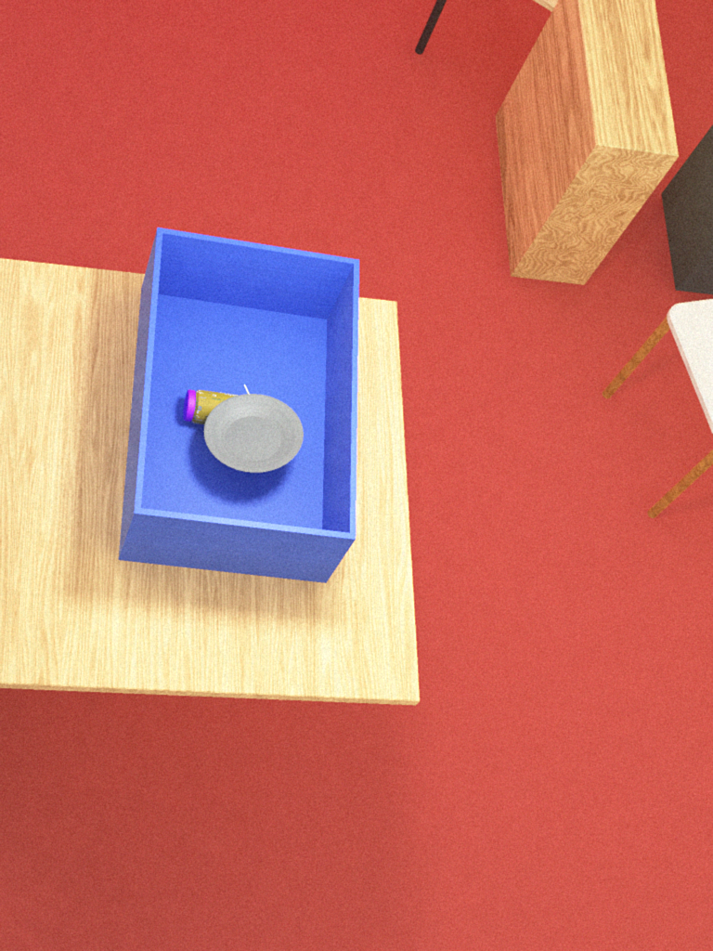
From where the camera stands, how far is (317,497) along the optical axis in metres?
3.069

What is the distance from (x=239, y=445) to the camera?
298.5 cm

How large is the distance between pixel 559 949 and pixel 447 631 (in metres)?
0.828

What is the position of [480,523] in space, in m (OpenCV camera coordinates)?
(0.334, 0.129, 4.194)

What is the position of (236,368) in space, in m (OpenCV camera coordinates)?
(-0.243, -0.216, 3.144)

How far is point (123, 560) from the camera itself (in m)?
2.909

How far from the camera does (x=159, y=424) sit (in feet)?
9.991

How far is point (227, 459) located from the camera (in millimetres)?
2949

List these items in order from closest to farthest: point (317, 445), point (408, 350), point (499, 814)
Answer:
1. point (317, 445)
2. point (499, 814)
3. point (408, 350)

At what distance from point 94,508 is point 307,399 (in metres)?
0.501

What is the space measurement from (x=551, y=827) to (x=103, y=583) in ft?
5.048

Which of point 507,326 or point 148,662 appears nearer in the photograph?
point 148,662

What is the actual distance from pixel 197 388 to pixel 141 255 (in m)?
1.275

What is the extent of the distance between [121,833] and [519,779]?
1005 millimetres

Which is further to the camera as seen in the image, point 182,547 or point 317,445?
point 317,445

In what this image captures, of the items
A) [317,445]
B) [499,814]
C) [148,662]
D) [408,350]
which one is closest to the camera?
[148,662]

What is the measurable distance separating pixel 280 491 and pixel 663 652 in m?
1.547

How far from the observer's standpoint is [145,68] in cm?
454.5

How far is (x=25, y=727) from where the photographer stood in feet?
11.950

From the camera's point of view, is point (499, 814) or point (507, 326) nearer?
point (499, 814)

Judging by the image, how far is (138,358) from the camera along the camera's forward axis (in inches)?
118.80

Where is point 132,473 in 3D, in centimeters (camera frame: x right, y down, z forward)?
(-41.0, -0.4, 284.8)

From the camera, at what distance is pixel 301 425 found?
300.4cm
